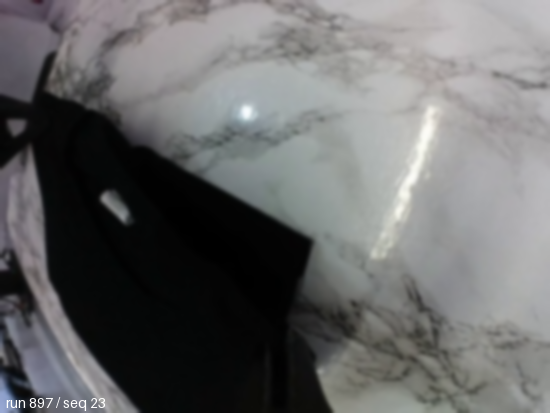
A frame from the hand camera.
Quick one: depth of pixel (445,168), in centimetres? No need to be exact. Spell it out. twelve centimetres
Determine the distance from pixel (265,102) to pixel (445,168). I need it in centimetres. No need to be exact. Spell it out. ten centimetres
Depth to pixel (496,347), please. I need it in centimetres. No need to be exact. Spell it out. ten centimetres
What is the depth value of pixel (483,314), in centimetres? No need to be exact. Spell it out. eleven centimetres
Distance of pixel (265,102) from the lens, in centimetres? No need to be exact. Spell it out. seventeen centimetres
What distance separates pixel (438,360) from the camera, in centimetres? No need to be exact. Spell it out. twelve centimetres
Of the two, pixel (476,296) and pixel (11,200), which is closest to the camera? pixel (476,296)
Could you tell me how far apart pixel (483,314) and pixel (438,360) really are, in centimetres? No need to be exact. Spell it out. three centimetres
